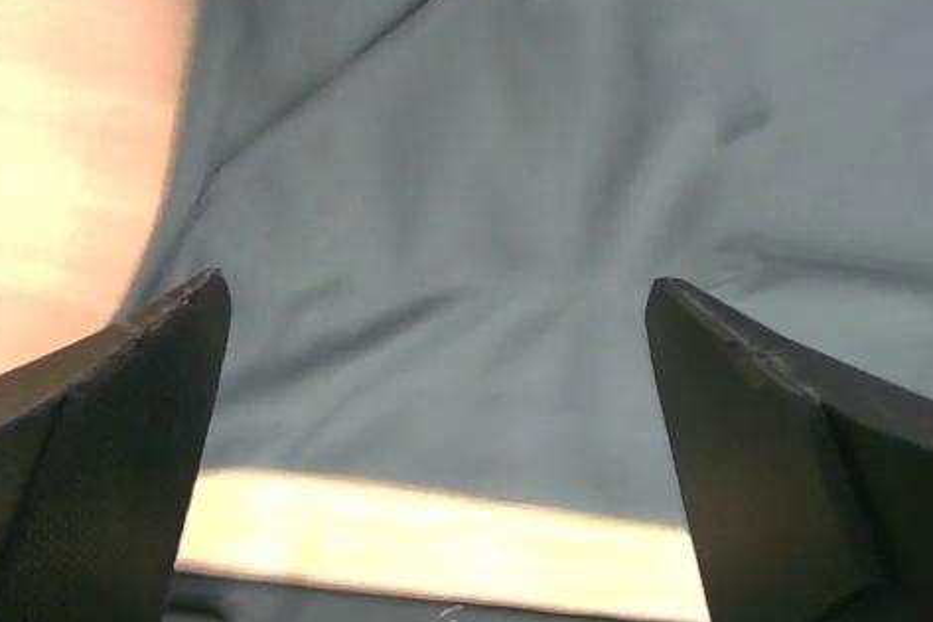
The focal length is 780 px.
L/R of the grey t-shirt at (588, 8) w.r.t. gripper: right
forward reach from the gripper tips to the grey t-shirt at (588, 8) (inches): 5.3
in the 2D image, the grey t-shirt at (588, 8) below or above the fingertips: above
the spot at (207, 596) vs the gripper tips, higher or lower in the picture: lower
